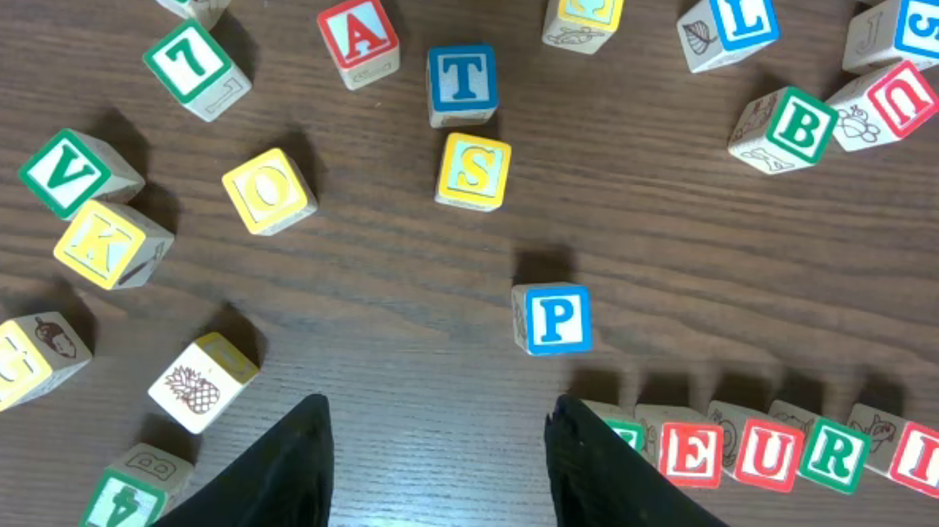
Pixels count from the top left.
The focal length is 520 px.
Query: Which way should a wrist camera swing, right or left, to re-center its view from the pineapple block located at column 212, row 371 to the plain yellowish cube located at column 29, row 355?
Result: left
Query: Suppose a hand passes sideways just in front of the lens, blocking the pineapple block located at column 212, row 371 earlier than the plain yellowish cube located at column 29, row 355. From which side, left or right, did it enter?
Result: right
